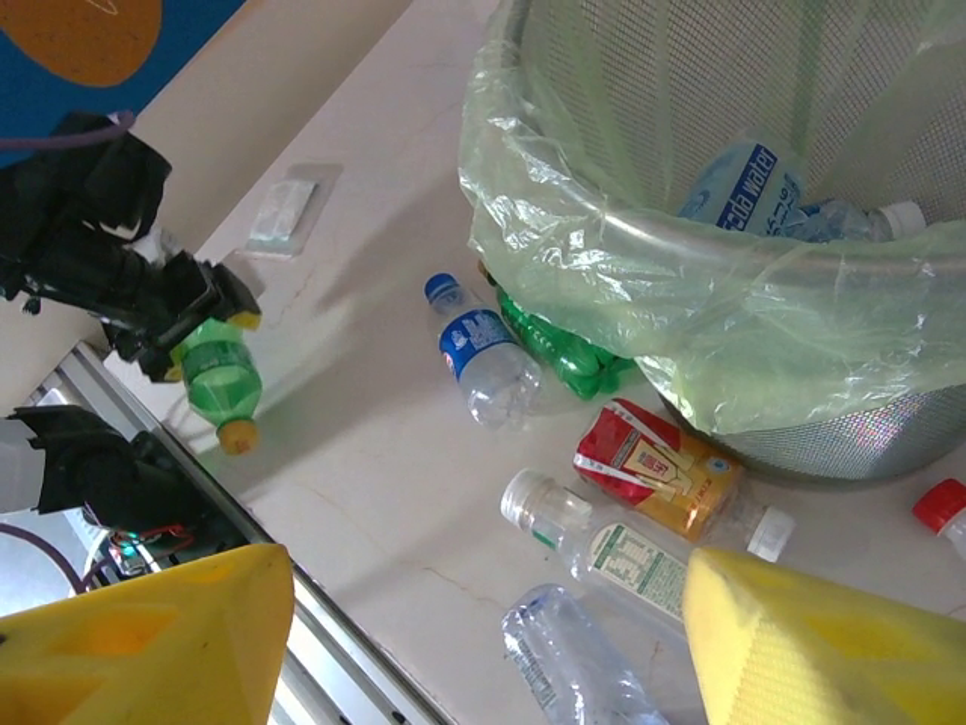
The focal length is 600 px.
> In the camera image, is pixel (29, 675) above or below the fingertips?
Below.
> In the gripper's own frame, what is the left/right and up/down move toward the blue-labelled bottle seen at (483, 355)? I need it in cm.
0.2 cm left, 12.3 cm down.
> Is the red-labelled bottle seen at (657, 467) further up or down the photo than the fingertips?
Up.
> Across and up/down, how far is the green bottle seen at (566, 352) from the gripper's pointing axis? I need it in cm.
5.8 cm right, 11.4 cm down.
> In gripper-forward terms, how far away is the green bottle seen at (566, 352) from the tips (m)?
0.318 m.
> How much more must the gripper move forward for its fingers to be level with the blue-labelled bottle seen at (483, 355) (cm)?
33.0 cm.
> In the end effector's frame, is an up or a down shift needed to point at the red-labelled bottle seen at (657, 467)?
Down.
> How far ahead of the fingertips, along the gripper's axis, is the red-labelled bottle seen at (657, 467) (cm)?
22.6 cm.
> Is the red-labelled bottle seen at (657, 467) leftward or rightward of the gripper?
Right.
